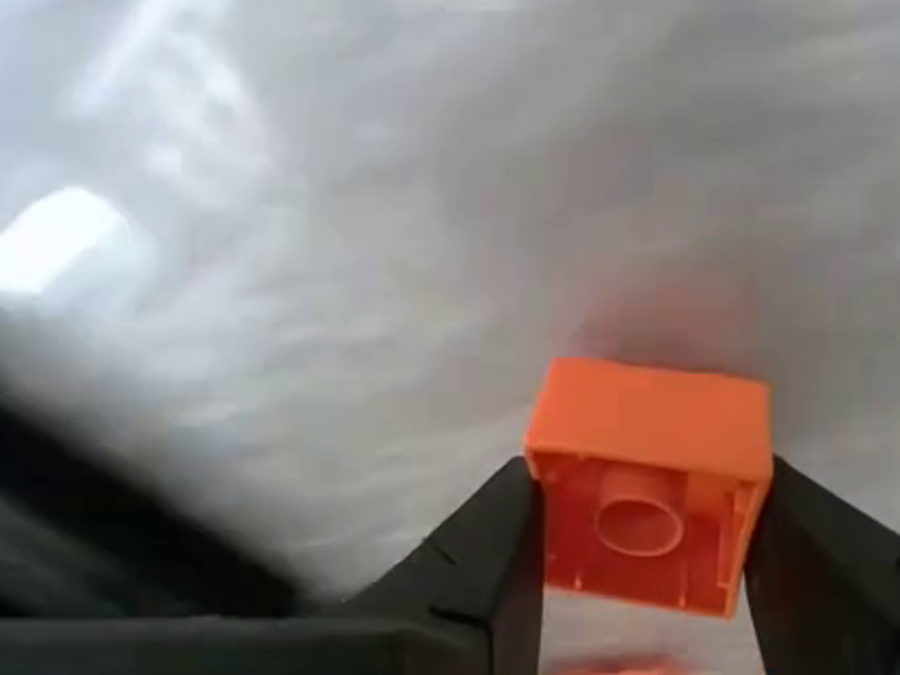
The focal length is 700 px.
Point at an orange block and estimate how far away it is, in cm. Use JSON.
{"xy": [647, 485], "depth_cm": 9.1}
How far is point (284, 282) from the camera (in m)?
0.104
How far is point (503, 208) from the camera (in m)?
0.096
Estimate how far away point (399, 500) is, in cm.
13.2
